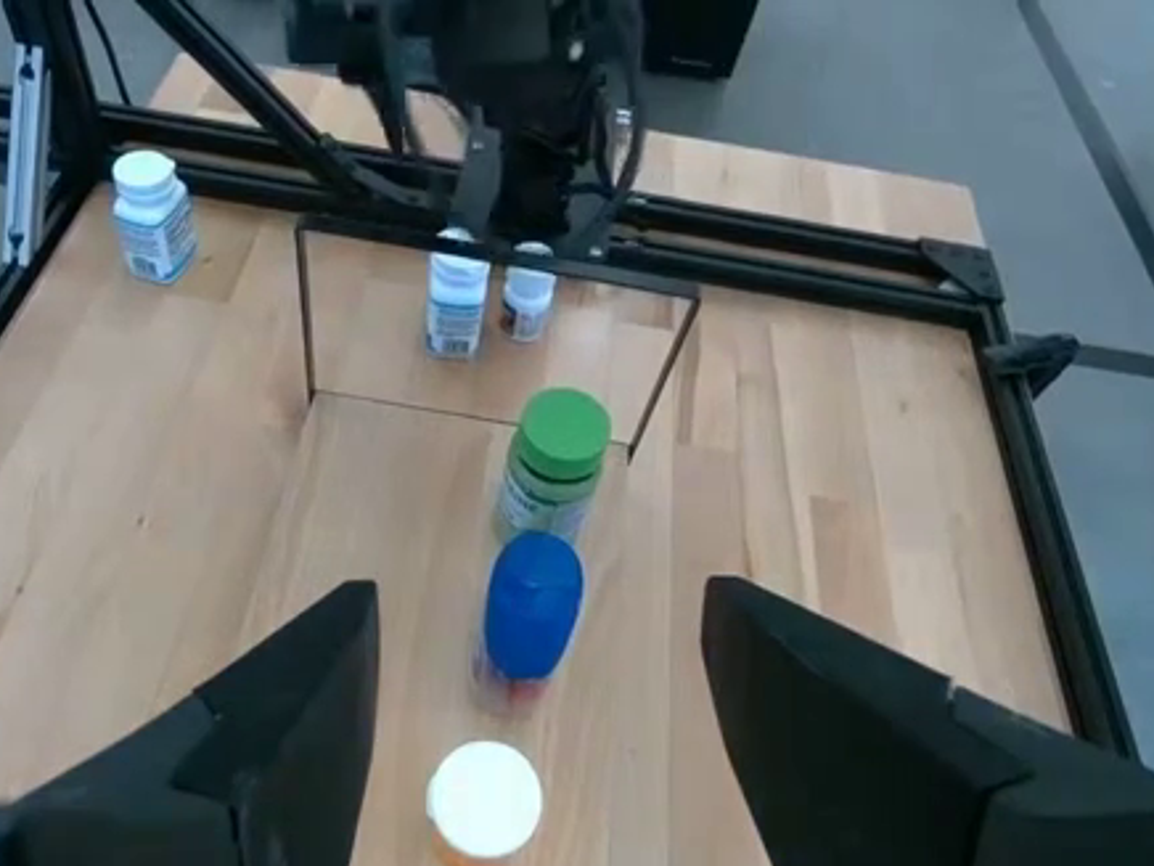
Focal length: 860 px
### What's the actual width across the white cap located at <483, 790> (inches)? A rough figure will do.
2 inches.

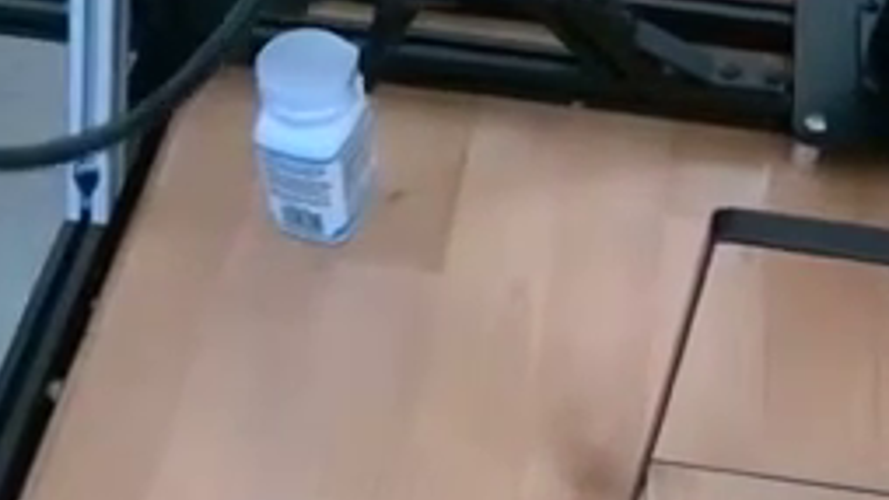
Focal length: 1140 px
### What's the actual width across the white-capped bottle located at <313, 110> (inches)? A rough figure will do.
2 inches.

